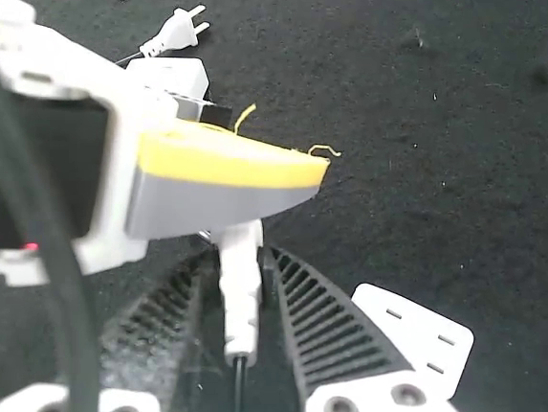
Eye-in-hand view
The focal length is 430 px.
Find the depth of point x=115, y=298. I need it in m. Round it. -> Depth: 0.21 m.
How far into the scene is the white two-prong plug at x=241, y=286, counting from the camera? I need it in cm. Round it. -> Around 12 cm.
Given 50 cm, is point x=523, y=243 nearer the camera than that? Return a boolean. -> true
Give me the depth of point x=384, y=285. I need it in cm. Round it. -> 21 cm.
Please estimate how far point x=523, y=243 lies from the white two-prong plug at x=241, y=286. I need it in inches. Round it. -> 6 in or so.
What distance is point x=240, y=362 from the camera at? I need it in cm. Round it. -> Its depth is about 11 cm.
